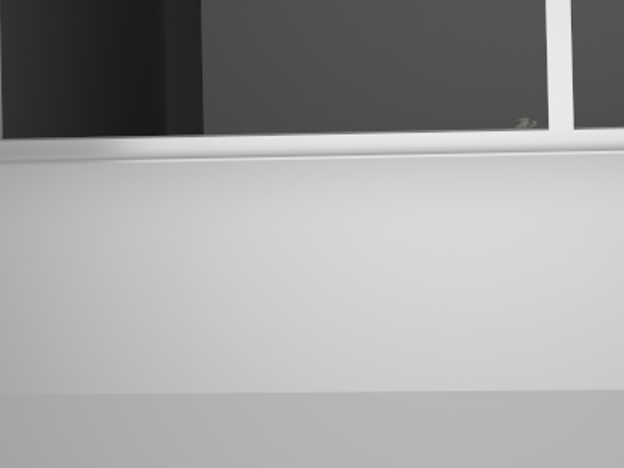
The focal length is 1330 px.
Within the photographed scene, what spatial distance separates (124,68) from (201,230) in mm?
8406

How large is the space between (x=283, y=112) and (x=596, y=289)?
228 inches

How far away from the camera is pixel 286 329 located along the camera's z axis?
4851mm

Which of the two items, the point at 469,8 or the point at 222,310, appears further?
the point at 469,8

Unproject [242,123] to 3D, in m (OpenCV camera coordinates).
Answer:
(-0.53, -0.84, 10.25)

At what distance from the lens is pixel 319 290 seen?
4.81m

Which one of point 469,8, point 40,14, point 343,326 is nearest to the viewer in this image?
point 343,326

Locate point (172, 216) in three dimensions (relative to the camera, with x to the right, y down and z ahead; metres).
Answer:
(-0.49, -0.07, 4.86)

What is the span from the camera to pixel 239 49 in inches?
400

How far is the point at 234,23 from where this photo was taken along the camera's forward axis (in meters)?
10.1

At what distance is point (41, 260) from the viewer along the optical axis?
496 centimetres

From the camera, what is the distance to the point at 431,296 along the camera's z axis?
15.6 feet

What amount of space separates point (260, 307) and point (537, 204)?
41.2 inches

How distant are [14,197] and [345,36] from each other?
5417mm

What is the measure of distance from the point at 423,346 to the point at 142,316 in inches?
39.7

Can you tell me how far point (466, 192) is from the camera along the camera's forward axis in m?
4.67

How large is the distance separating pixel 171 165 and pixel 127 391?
0.82 m

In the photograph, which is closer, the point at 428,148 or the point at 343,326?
the point at 428,148

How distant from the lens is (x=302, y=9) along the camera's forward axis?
1005 centimetres

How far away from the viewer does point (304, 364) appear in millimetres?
4858

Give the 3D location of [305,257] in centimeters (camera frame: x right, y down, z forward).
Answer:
(-2, 8, 480)

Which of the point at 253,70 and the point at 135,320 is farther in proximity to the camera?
the point at 253,70

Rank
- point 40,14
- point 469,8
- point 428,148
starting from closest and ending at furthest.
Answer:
point 428,148
point 469,8
point 40,14
